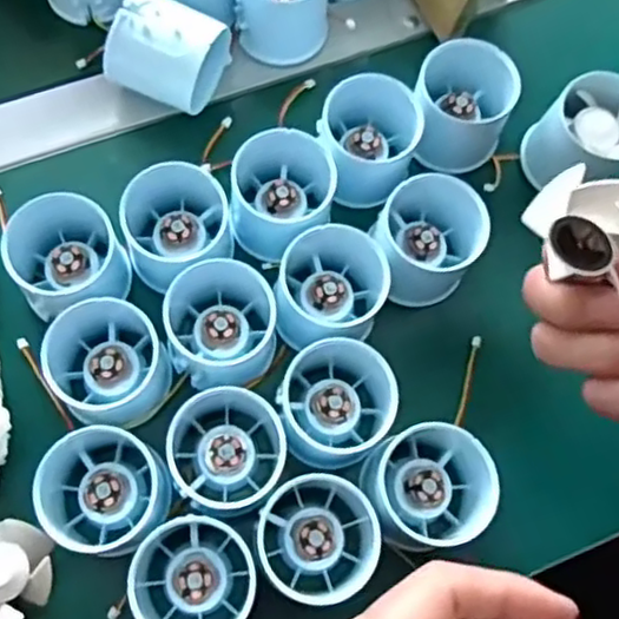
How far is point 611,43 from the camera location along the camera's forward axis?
50.2 cm

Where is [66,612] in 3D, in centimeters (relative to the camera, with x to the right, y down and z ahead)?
(-11.1, 13.9, 35.0)

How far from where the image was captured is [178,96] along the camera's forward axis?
40.1cm

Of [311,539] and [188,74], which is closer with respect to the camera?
[311,539]

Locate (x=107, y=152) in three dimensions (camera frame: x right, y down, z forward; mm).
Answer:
(-116, -90, 430)

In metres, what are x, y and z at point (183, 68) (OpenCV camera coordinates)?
(-0.066, -0.126, 0.392)

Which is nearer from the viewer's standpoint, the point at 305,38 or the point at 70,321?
the point at 70,321

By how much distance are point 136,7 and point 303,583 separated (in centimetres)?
30.2

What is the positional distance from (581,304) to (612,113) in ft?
0.570

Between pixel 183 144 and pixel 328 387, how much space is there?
17.3 centimetres

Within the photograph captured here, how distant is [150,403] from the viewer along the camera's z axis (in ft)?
1.229

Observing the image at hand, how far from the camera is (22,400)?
37.8cm

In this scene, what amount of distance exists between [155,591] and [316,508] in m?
0.084

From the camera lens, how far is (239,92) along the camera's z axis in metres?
0.452

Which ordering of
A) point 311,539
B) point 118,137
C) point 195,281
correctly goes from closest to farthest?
1. point 311,539
2. point 195,281
3. point 118,137

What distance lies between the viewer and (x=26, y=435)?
14.27 inches

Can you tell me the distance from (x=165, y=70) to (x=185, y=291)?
0.387 feet

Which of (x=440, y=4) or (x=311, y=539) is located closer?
(x=311, y=539)

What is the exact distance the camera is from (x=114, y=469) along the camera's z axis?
1.139ft

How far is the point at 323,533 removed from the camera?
0.342 metres

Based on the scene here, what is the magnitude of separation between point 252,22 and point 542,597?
0.325 m

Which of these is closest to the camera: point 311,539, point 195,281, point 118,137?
point 311,539

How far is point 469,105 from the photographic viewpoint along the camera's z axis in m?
0.415
